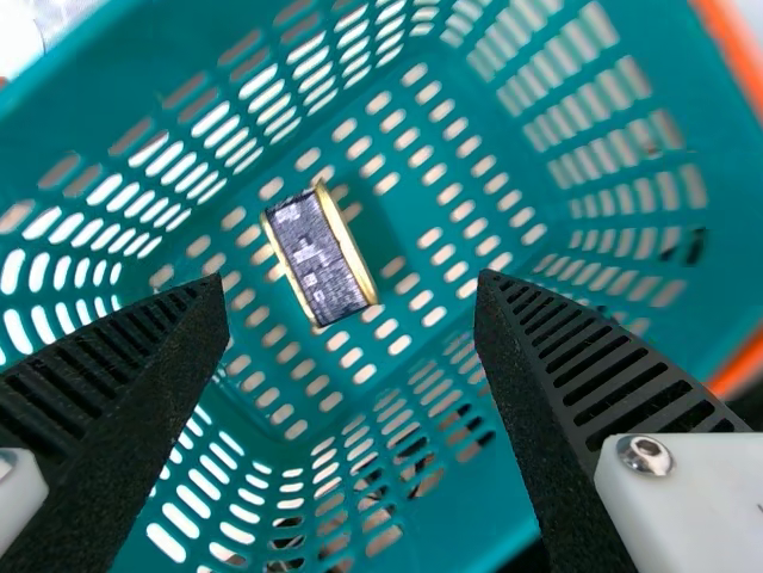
The can measures 51 millimetres across.
Measured end to end, the can is approximately 92 millimetres.
